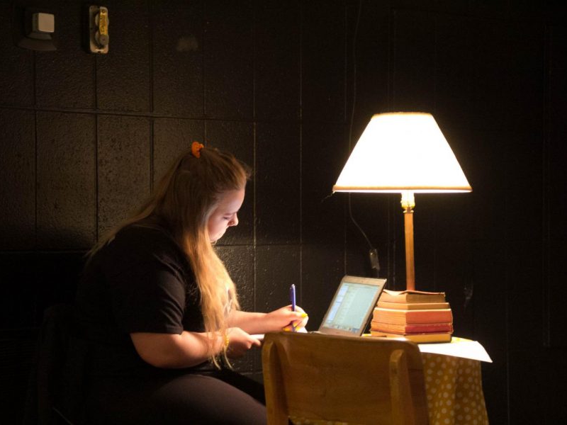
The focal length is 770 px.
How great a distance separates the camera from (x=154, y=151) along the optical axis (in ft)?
10.0

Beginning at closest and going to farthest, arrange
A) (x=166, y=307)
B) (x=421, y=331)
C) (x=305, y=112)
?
(x=166, y=307), (x=421, y=331), (x=305, y=112)

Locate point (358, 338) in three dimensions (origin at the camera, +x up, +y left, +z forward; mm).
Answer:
(-302, -179, 1848)

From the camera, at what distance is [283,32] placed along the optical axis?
3289mm

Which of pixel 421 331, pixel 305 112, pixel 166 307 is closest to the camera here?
pixel 166 307

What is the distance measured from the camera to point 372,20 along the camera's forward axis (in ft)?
11.4

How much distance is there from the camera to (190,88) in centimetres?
311

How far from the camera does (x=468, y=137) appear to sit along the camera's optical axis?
364cm

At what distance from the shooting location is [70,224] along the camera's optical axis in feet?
9.54

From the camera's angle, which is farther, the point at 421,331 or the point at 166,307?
the point at 421,331

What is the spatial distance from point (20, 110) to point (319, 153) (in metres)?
1.26

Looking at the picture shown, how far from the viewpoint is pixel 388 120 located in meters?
2.91

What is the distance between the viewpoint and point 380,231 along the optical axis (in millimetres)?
3502

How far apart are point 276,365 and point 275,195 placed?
139 cm

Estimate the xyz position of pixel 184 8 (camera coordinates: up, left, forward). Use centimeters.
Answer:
(82, 40, 309)

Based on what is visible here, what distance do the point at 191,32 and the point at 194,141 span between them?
0.44 meters

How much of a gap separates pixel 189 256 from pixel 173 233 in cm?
10

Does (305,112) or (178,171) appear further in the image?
(305,112)

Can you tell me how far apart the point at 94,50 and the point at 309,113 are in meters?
0.96

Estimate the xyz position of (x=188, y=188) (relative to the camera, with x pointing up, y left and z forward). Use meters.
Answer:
(0.08, 0.30, 2.46)

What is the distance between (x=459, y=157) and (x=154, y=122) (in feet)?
4.80

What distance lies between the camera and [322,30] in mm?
3369

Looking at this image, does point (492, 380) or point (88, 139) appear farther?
point (492, 380)
